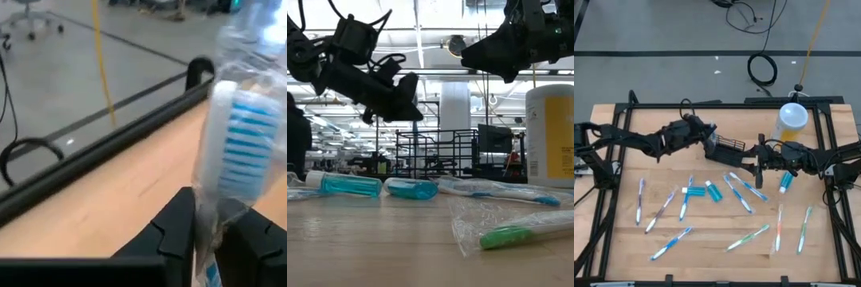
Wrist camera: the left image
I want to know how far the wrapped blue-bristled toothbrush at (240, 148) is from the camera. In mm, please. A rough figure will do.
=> 74 millimeters.
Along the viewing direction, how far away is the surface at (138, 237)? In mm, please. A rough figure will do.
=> 68 millimeters.
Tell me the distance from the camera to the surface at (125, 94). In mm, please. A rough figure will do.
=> 2232 millimeters.
